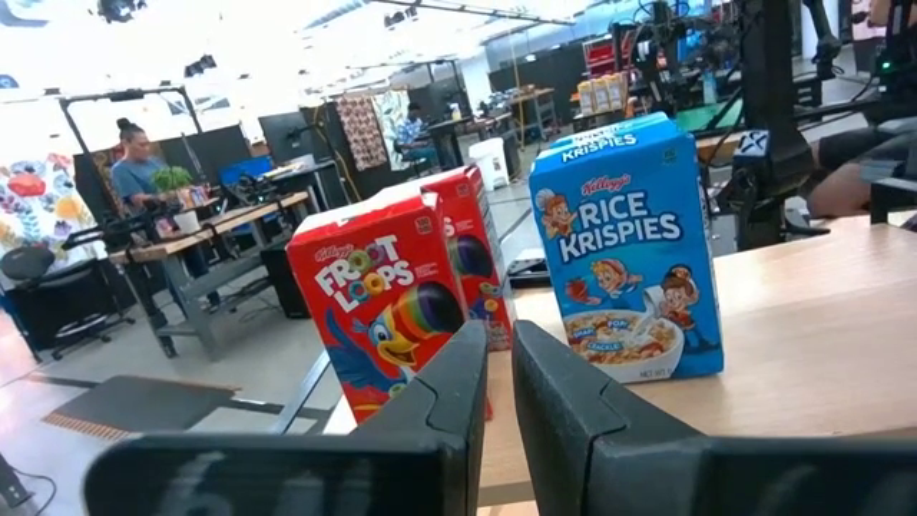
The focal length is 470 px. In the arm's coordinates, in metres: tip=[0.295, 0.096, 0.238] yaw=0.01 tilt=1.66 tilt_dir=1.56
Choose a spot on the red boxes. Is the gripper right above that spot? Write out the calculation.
Red boxes: pixel (389, 307)
Where the gripper would land: below the picture
Offset right in the picture ≈ -0.053 m
Offset up in the picture ≈ 0.109 m
Picture right, in the arm's axes = (cos(yaw), sin(yaw)) = (cos(0.01), sin(0.01)) = (1.000, 0.010)
Picture up, in the arm's axes = (-sin(yaw), cos(yaw)) = (-0.010, 1.000)
Move = offset right · picture right + offset up · picture up = -0.053 · (1.000, 0.010) + 0.109 · (-0.010, 1.000) = (-0.054, 0.108) m
Target = tip + move = (0.295, 0.096) + (-0.054, 0.108) = (0.241, 0.204) m
Distance to move = √((-0.054)² + 0.108²) = 0.121 m
Lined up (within 0.02 m)? 0.121 ≥ 0.02, so no
